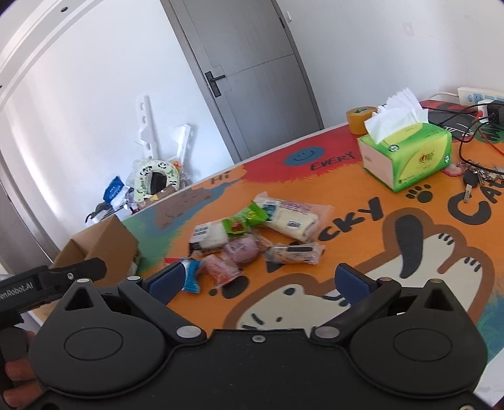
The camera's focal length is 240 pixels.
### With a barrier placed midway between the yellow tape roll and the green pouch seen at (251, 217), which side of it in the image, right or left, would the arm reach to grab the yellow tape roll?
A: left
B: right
B

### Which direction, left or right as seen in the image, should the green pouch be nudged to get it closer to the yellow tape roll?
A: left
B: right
B

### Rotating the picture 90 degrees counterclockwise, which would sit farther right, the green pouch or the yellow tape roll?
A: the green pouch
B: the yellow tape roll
A

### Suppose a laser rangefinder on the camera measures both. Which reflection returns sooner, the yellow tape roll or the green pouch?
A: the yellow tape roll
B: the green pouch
B

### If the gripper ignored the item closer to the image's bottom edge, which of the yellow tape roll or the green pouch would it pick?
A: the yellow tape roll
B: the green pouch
A

